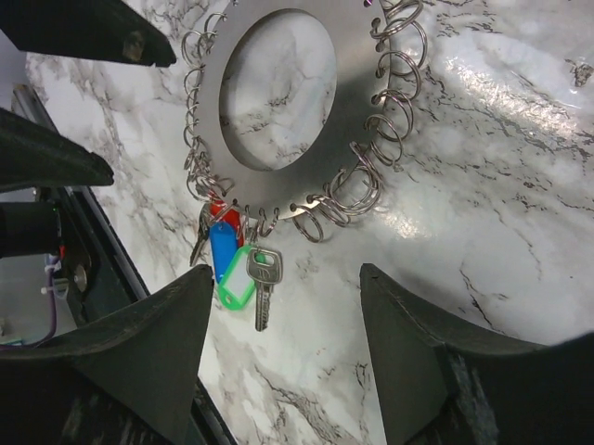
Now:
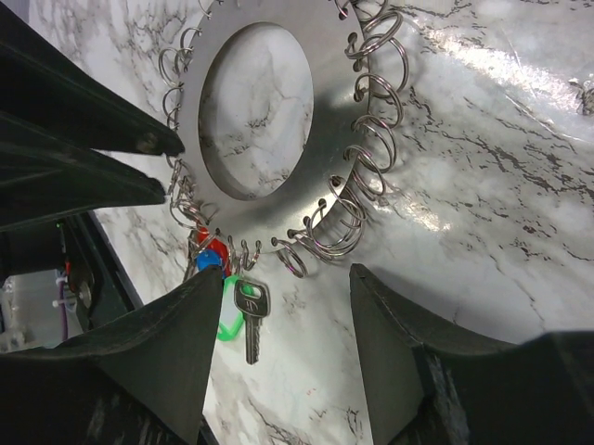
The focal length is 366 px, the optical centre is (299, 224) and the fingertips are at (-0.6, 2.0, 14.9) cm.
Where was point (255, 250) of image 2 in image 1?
[272, 218]
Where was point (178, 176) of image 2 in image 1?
[196, 152]
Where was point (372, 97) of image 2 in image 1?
[391, 75]
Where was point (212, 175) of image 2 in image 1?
[230, 150]
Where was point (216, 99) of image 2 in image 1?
[236, 81]
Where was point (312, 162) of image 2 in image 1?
[332, 135]
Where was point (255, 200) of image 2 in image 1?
[273, 172]
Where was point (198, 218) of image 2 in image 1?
[214, 191]
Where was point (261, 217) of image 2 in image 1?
[277, 188]
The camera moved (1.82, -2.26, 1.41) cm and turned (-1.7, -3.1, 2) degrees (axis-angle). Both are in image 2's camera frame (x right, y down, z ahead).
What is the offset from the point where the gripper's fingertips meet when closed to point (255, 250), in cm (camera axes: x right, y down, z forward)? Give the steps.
Same point in image 1: (272, 218)
Lens distortion: small
Without the rotation = (272, 218) rotated by (1.7, 3.1, -2) degrees = (291, 208)
Disparity in y = 208 - 250 = -42 px
Pixels from centre = 208 - 224 = -16 px
Depth = (focal length * move down - pixels from centre * move ahead) / disparity = (366 * (-2.26) - (-16) * 1.41) / (-42) = (-827.16 - (-22.56)) / (-42) = -804.6 / (-42) = 19.2 cm
Right of the camera = (x - centre x) * depth / focal length = (255 - 299) * 19.2 / 366 = -2.3 cm
Down from the camera = (y - centre y) * depth / focal length = (250 - 224) * 19.2 / 366 = 1.4 cm
Offset = (right, down, depth) - fingertips = (-2.3, 1.4, 19.2) - (-0.6, 2.0, 14.9) = (-1.7, -0.6, 4.3) cm
Would the fingertips close on that exact spot? no
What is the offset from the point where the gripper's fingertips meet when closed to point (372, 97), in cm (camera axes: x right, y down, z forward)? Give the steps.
Same point in image 1: (391, 75)
Lens distortion: small
Without the rotation = (391, 75) rotated by (1.7, 3.1, -2) degrees = (408, 56)
Disparity in y = 56 - 97 = -41 px
Pixels from centre = 56 - 224 = -168 px
Depth = (focal length * move down - pixels from centre * move ahead) / disparity = (366 * (-2.26) - (-168) * 1.41) / (-41) = (-827.16 - (-236.88)) / (-41) = -590.28 / (-41) = 14.4 cm
Right of the camera = (x - centre x) * depth / focal length = (372 - 299) * 14.4 / 366 = 2.9 cm
Down from the camera = (y - centre y) * depth / focal length = (97 - 224) * 14.4 / 366 = -5.0 cm
Offset = (right, down, depth) - fingertips = (2.9, -5.0, 14.4) - (-0.6, 2.0, 14.9) = (3.5, -7.0, -0.5) cm
Would the fingertips close on that exact spot? no
